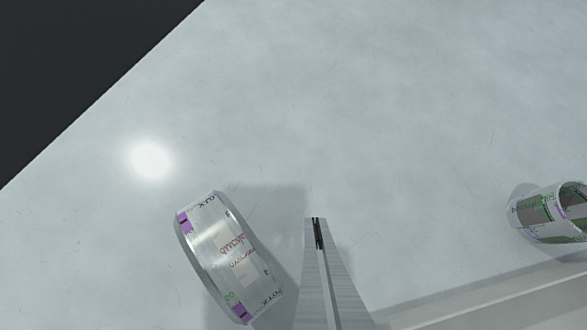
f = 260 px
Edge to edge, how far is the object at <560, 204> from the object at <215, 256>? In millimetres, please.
About 237 millimetres.
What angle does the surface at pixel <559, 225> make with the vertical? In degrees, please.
About 1°.
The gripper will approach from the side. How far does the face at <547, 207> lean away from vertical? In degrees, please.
About 1°.
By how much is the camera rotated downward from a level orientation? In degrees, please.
About 65°.
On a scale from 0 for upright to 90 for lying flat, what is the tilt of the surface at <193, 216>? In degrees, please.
About 54°.
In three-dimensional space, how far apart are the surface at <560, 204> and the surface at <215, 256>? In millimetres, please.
About 328 millimetres.
